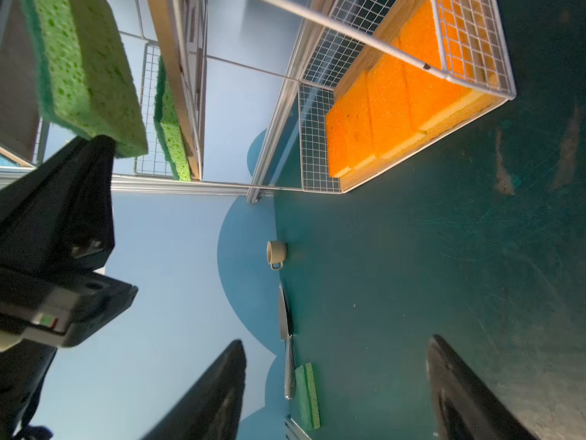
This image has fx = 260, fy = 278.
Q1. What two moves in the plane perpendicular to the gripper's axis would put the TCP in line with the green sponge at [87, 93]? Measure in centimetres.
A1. 13.1 centimetres left / 7.9 centimetres up

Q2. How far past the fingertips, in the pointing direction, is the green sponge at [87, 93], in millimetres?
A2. around 84 millimetres

